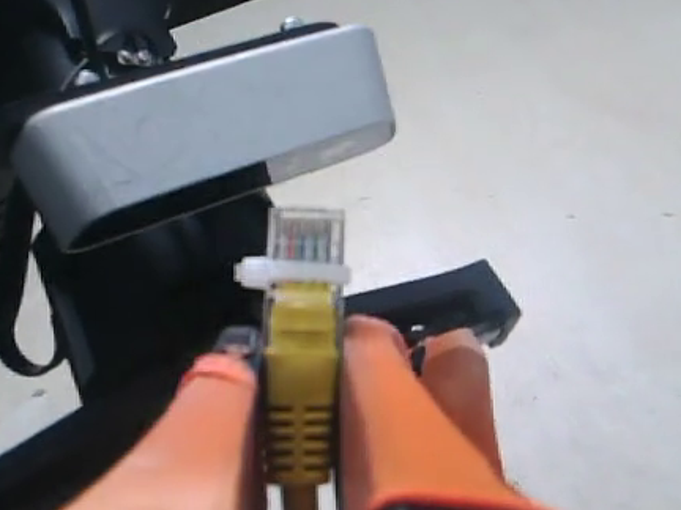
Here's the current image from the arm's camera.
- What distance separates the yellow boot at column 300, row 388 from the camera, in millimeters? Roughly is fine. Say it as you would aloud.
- One hundred nine millimetres
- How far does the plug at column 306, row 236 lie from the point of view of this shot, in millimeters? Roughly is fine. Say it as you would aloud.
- One hundred seventeen millimetres
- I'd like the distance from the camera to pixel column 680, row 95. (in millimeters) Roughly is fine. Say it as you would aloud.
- Five hundred sixty-four millimetres
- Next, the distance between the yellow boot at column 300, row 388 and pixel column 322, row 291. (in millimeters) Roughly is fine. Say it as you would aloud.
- Fourteen millimetres
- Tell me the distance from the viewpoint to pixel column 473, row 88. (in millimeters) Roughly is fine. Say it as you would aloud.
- Six hundred forty millimetres
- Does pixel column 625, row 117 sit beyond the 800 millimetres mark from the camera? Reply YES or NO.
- NO
